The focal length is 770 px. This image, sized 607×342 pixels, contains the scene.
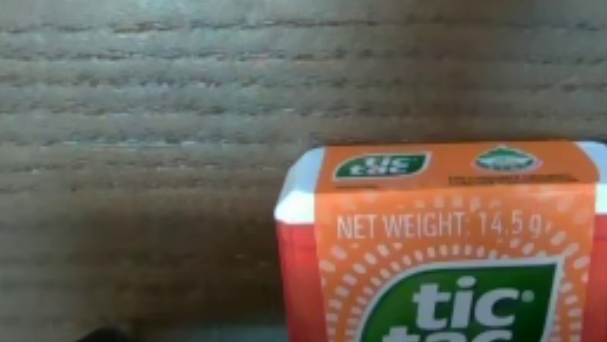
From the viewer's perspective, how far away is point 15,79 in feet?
0.31

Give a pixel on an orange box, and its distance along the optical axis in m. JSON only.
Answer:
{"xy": [459, 324], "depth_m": 0.084}

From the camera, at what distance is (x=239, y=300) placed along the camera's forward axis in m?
0.10

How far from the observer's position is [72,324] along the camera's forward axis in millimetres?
103

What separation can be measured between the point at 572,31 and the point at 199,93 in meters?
0.04

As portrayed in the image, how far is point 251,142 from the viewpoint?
92 mm

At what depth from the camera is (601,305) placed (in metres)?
0.08

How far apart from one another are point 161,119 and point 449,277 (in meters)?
0.04

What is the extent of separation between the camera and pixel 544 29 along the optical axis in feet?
0.28

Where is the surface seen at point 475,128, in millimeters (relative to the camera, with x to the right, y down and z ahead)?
(21, -5, 89)

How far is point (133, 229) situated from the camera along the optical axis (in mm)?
99

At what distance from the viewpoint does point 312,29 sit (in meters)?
0.09

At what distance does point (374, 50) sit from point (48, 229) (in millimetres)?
45

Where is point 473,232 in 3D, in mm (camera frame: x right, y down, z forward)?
(18, 7, 81)
